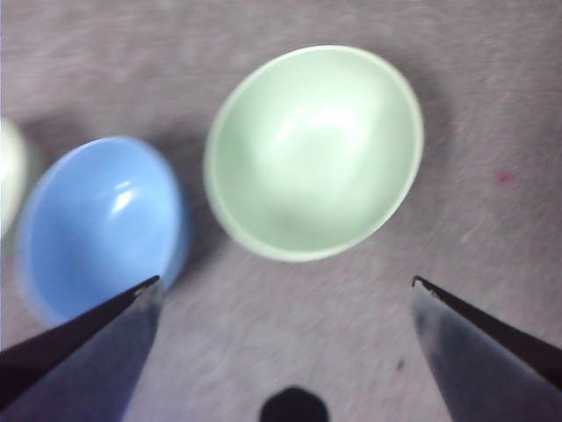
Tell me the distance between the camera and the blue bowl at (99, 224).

33.8 centimeters

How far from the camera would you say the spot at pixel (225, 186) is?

26.9 centimeters

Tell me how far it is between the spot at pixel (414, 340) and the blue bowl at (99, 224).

26.5 centimeters

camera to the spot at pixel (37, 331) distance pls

35.2 centimeters

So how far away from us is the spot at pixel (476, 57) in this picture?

27.6 centimeters

